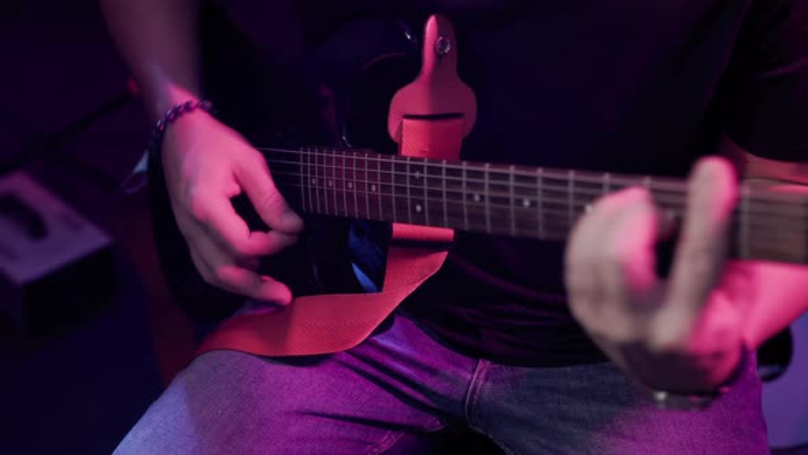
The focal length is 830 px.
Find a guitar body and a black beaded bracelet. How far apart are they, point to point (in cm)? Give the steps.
Guitar body: pixel (297, 119), depth ≈ 66.0 cm
Black beaded bracelet: pixel (173, 118), depth ≈ 67.8 cm
Difference across the image ≈ 10.5 cm
Depth difference = 67.8 - 66.0 = 1.8 cm
Straight-line distance = sqrt(difference across the image^2 + depth difference^2) = sqrt(10.5^2 + 1.8^2) = 10.7 cm
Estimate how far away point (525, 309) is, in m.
0.624
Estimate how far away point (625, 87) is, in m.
0.592
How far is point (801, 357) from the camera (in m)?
0.916
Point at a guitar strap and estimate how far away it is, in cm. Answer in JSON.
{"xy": [404, 244], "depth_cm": 59.7}
